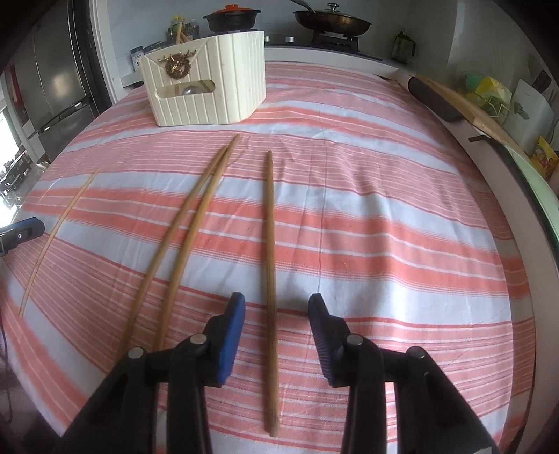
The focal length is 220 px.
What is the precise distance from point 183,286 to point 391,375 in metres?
0.13

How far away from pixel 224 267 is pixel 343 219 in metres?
0.10

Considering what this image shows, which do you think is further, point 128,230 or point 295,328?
point 128,230

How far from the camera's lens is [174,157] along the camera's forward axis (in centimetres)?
21.0

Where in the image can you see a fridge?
(59,83)

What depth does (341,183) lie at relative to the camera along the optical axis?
182 mm

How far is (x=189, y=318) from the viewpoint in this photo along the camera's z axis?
12.0cm

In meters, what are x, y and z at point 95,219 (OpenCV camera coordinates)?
(-0.188, -0.023, 0.165)

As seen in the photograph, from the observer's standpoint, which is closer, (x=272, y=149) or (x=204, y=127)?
(x=272, y=149)

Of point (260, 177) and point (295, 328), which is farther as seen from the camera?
point (260, 177)

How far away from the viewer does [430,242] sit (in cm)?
14.8

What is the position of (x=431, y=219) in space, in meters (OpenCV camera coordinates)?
(0.145, -0.020, 0.161)

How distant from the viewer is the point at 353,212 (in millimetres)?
164

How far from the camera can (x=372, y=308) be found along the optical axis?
119mm

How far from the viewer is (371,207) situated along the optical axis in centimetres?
16.5

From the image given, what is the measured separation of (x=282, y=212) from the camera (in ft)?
0.54

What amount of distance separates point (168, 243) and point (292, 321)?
105mm

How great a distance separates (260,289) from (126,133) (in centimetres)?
35.0
